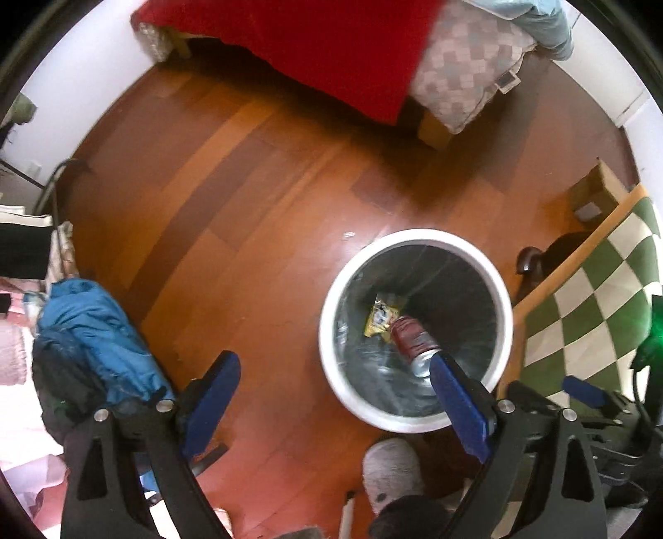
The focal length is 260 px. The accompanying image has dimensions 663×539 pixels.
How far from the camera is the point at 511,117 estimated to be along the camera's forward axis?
632 mm

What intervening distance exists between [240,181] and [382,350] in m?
0.529

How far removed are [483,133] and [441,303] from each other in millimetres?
626

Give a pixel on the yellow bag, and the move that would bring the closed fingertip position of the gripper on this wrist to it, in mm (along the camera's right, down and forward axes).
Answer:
(381, 317), offset (89, 34, 342)

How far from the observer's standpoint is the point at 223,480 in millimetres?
462

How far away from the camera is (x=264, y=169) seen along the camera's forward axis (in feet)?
1.949

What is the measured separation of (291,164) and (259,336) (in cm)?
42.6

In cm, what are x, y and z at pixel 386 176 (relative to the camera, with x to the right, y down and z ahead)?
(12.8, -25.9, 58.3)

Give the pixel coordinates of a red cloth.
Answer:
[332,50]

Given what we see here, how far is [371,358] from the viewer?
1.507ft

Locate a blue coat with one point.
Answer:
[95, 332]

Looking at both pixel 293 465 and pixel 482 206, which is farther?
pixel 482 206

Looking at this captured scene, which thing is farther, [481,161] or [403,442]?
[481,161]

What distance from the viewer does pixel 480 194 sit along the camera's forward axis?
57.4 cm

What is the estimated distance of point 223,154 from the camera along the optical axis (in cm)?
60.7

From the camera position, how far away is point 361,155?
0.594 metres

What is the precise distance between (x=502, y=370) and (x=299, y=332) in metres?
0.395

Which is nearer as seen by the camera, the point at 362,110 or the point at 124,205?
the point at 362,110

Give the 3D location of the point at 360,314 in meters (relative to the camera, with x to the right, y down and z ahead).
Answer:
(0.049, 0.062, 0.473)

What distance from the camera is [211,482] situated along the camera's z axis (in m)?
0.459
